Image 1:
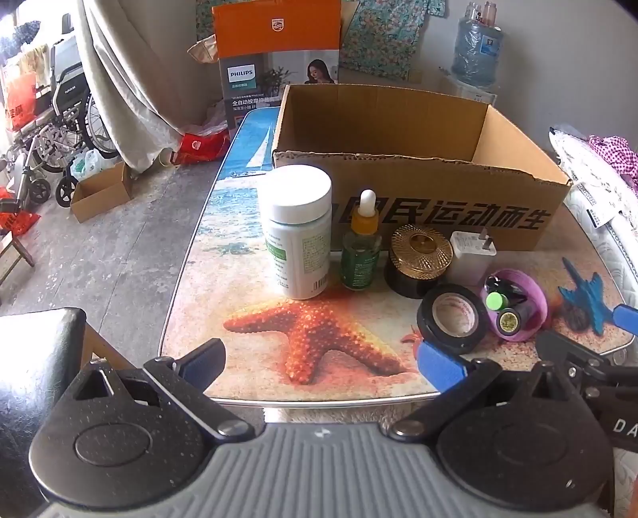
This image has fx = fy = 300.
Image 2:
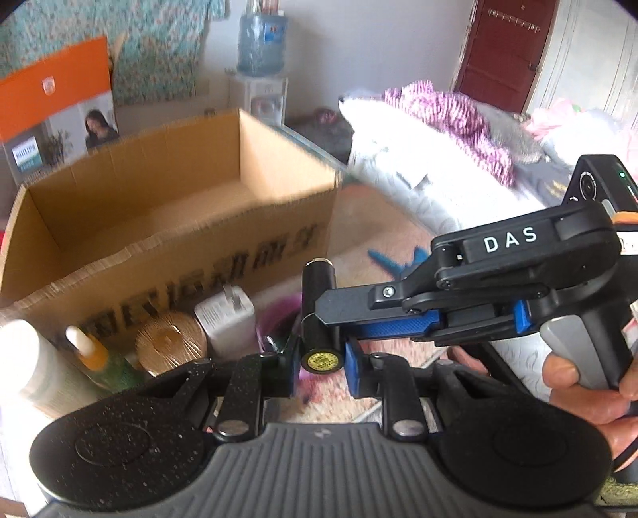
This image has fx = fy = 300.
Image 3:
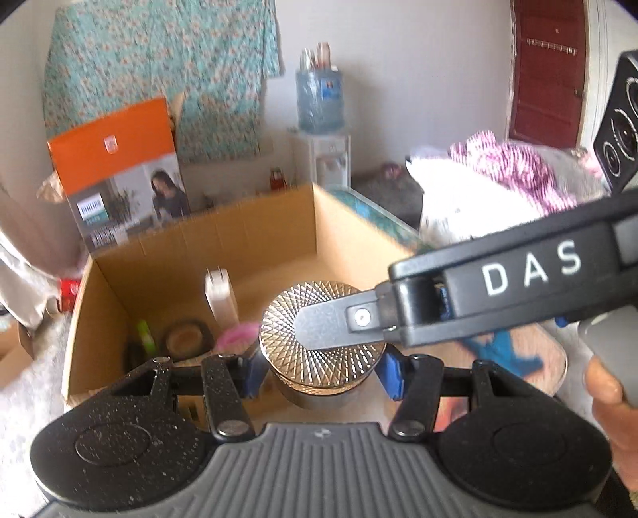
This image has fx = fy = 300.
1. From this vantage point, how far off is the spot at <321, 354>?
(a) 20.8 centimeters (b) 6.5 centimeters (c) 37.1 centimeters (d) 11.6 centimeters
d
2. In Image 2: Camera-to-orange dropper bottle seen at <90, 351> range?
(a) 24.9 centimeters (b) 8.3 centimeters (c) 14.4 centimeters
c
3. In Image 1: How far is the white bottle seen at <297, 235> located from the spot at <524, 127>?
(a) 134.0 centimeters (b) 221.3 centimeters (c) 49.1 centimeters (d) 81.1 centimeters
b
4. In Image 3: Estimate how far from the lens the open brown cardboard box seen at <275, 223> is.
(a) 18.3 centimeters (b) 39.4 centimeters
b
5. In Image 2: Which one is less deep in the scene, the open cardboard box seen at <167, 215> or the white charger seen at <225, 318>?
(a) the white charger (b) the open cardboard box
a
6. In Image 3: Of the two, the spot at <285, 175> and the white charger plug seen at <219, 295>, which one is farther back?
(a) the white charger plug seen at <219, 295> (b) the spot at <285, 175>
b
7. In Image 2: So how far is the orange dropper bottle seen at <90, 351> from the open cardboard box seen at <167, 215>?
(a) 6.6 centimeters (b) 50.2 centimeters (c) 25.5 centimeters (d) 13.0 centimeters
c
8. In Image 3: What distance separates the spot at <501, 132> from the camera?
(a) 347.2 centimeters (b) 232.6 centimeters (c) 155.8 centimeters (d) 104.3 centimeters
b
